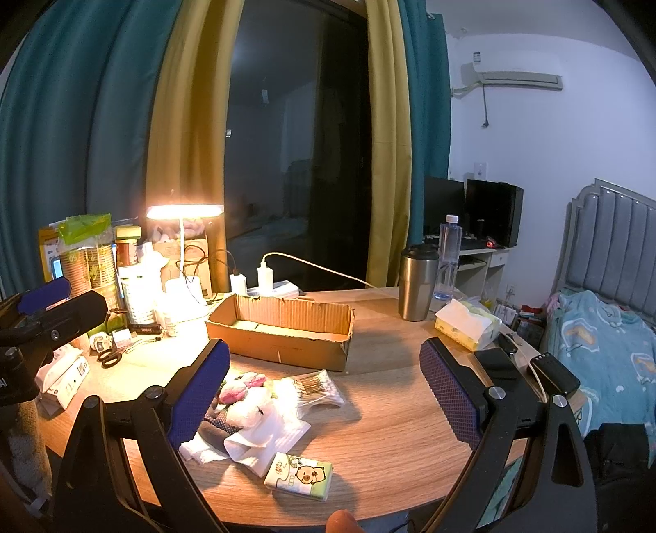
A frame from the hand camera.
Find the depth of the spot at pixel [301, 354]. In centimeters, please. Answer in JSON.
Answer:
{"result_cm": 39}
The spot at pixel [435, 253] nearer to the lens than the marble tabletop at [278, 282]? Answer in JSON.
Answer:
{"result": null}
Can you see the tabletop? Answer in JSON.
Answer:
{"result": true}
